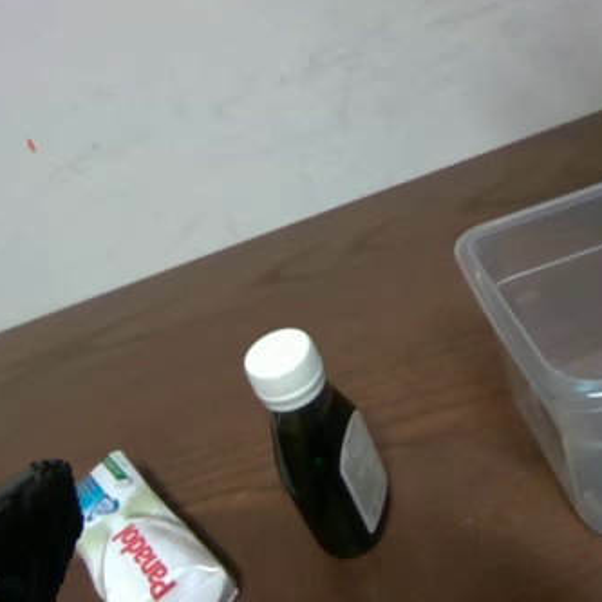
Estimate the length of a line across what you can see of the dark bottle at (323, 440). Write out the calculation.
Physical size ≈ 4.4 cm
Opposite edges: (277, 460), (365, 422)
Apparent size = √((365 - 277)² + (460 - 422)²) = 96 px
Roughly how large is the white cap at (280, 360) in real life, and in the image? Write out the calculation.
Physical size ≈ 3.3 cm
Opposite edges: (267, 334), (303, 405)
Apparent size = √((303 - 267)² + (405 - 334)²) = 80 px
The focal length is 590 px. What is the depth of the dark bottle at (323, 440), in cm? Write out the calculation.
Distance from the camera = focal length · physical size / apparent size = 590 · 4.4 / 96 = 27.0 cm
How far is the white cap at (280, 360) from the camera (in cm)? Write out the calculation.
Distance from the camera = focal length · physical size / apparent size = 590 · 3.3 / 80 = 24.3 cm
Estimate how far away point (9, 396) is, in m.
0.510
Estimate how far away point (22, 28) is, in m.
0.505
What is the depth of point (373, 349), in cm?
40.8
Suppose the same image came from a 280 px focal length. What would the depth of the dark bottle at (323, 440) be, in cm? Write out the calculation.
Distance from the camera = focal length · physical size / apparent size = 280 · 4.4 / 96 = 12.8 cm
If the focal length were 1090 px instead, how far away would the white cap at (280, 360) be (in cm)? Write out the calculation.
Distance from the camera = focal length · physical size / apparent size = 1090 · 3.3 / 80 = 45.0 cm
